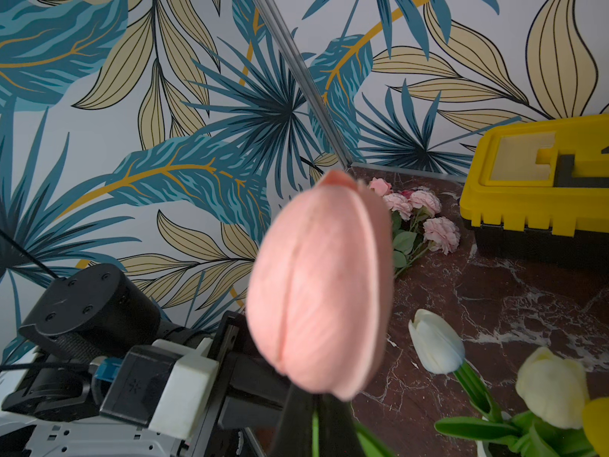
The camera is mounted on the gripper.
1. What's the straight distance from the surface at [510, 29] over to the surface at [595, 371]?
48.5 cm
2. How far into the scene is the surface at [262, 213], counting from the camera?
81.2 cm
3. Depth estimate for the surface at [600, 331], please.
35.7 cm
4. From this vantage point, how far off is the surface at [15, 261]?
51.3 cm
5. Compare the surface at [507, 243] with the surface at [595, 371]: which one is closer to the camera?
the surface at [595, 371]
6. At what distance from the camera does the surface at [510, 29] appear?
38.9 cm
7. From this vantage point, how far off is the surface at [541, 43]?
37.6 cm
